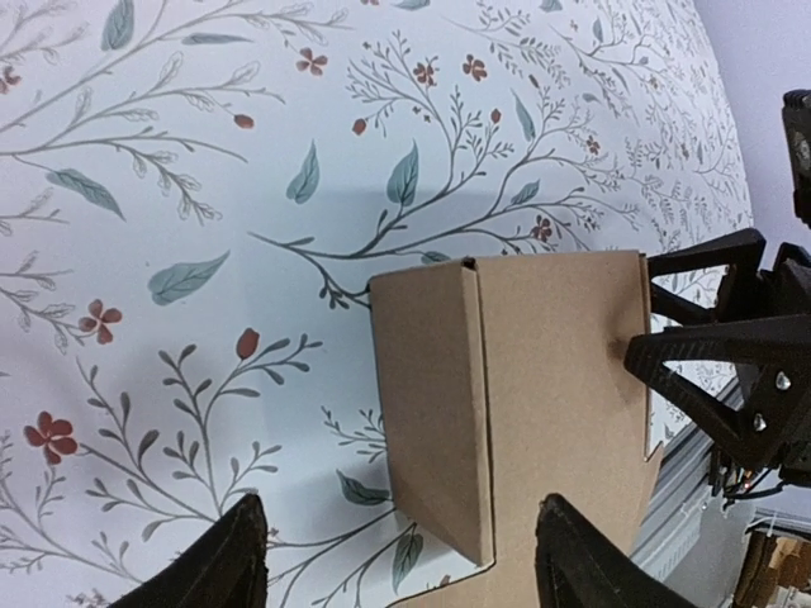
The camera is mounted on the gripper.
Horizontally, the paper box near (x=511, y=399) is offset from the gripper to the right.
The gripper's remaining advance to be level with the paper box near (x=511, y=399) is 1.7 in.
